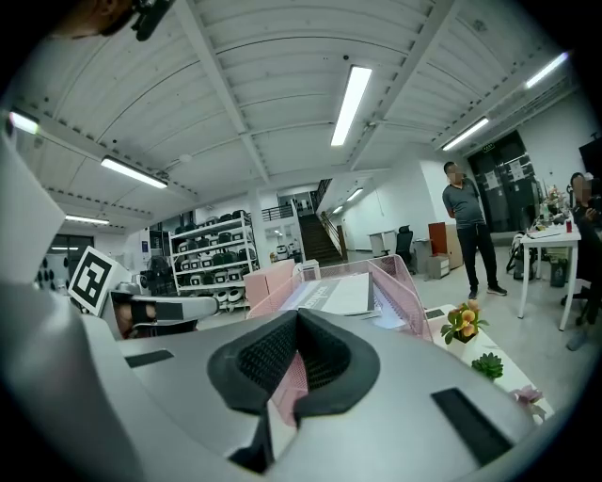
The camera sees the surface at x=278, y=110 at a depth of five feet.
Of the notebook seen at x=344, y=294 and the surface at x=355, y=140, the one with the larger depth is the surface at x=355, y=140.
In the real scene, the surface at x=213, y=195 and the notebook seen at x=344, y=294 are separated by thirteen feet, point to point.
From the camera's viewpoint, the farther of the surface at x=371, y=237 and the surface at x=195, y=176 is the surface at x=371, y=237.
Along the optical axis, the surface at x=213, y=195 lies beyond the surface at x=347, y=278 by nine feet.
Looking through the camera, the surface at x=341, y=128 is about five feet away.
